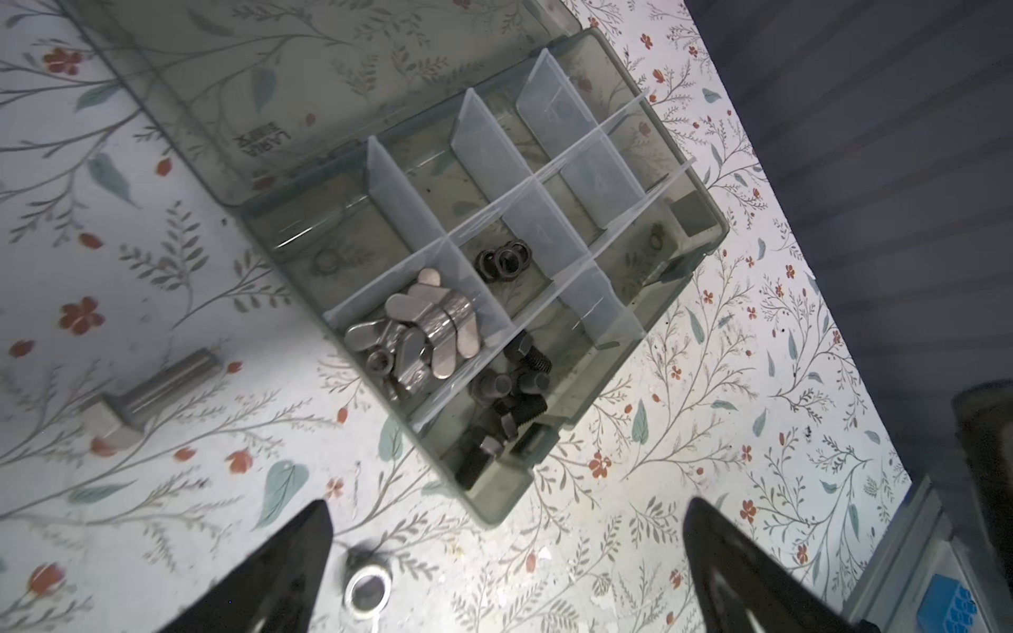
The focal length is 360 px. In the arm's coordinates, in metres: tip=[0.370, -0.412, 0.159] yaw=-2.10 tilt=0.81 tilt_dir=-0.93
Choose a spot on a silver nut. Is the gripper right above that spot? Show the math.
Silver nut: pixel (367, 588)
Going straight down, the gripper lands at: (432, 473)
Gap right in the picture ≈ -0.025 m
Gap up in the picture ≈ -0.059 m
Picture right, in the arm's axes = (cos(yaw), sin(yaw)) = (cos(-2.10), sin(-2.10)) = (-0.505, -0.863)
Picture up, in the arm's axes = (-sin(yaw), cos(yaw)) = (0.863, -0.505)
Move = gap right · picture right + gap up · picture up = -0.025 · (-0.505, -0.863) + (-0.059) · (0.863, -0.505) = (-0.038, 0.051) m
Goal = tip + move = (0.370, -0.412) + (-0.038, 0.051) = (0.332, -0.361) m
Length of the move = √((-0.038)² + 0.051²) = 0.064 m
Lined up (within 0.02 m)? 0.064 ≥ 0.02, so no
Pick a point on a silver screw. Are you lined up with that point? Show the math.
Silver screw: pixel (159, 384)
Going straight down, the gripper lands at: (432, 473)
Gap right in the picture ≈ -0.127 m
Gap up in the picture ≈ 0.041 m
Picture right, in the arm's axes = (cos(yaw), sin(yaw)) = (cos(-2.10), sin(-2.10)) = (-0.505, -0.863)
Picture up, in the arm's axes = (-sin(yaw), cos(yaw)) = (0.863, -0.505)
Move = gap right · picture right + gap up · picture up = -0.127 · (-0.505, -0.863) + 0.041 · (0.863, -0.505) = (0.100, 0.089) m
Goal = tip + move = (0.370, -0.412) + (0.100, 0.089) = (0.470, -0.323) m
Length of the move = √(0.100² + 0.089²) = 0.134 m
Lined up (within 0.02 m)? 0.134 ≥ 0.02, so no
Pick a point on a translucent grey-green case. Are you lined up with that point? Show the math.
Translucent grey-green case: pixel (707, 241)
Going straight down, the gripper lands at: (432, 473)
Gap right in the picture ≈ 0.234 m
Gap up in the picture ≈ 0.163 m
Picture right, in the arm's axes = (cos(yaw), sin(yaw)) = (cos(-2.10), sin(-2.10)) = (-0.505, -0.863)
Picture up, in the arm's axes = (-sin(yaw), cos(yaw)) = (0.863, -0.505)
Move = gap right · picture right + gap up · picture up = 0.234 · (-0.505, -0.863) + 0.163 · (0.863, -0.505) = (0.022, -0.284) m
Goal = tip + move = (0.370, -0.412) + (0.022, -0.284) = (0.392, -0.696) m
Length of the move = √(0.022² + (-0.284)²) = 0.285 m
Lined up (within 0.02 m)? 0.285 ≥ 0.02, so no
